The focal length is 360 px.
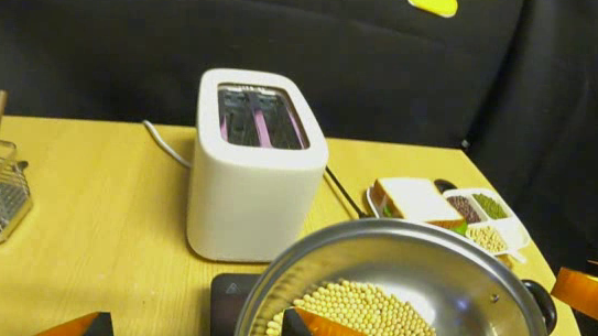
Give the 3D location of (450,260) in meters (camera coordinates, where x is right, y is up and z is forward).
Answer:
(0.147, -0.095, 0.299)

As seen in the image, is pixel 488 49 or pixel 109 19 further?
pixel 488 49

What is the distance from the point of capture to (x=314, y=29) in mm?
674

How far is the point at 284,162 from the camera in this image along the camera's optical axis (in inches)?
11.93

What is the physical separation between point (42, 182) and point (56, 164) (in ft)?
0.158

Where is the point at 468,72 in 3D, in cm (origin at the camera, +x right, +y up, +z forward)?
(48.4, 28.0, 86.0)

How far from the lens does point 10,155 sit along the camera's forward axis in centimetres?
30.2

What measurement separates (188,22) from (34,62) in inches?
13.00

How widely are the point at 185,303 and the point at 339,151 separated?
386mm

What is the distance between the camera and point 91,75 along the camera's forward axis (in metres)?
0.593

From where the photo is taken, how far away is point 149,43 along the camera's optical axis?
595 millimetres

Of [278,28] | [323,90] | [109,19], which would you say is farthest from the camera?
[323,90]

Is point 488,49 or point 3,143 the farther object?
point 488,49

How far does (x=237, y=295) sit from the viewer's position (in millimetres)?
289

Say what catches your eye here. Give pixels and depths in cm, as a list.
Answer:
- steel pot (390, 326): 28.3 cm

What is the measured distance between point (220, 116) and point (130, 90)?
41.4cm

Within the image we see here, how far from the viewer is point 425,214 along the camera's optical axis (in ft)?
1.434

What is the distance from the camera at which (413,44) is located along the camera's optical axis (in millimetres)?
757
